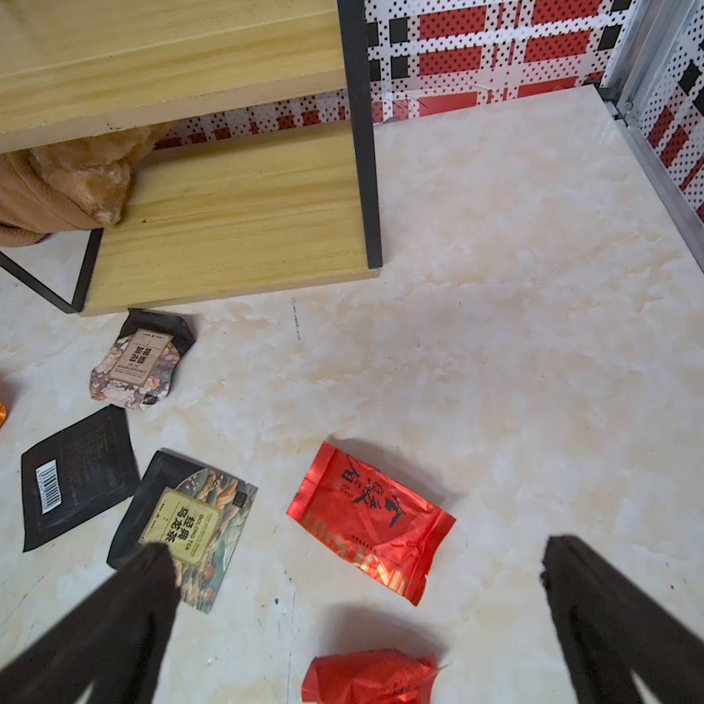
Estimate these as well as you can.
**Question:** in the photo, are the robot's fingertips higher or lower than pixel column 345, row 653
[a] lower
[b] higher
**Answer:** b

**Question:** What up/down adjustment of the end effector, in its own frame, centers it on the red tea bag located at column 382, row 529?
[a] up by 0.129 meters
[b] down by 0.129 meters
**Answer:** b

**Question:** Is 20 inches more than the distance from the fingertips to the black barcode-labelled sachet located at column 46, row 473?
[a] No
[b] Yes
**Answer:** b

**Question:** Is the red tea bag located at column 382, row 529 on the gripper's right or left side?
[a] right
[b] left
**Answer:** a

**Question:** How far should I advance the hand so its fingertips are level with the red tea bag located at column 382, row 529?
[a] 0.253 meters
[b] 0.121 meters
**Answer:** b

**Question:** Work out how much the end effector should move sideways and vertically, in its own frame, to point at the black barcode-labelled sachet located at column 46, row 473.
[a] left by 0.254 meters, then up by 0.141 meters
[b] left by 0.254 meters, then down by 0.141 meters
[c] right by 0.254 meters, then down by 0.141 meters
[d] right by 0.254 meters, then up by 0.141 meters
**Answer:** b

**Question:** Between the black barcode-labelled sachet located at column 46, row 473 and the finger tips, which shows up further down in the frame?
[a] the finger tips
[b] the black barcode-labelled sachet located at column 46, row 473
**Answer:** a

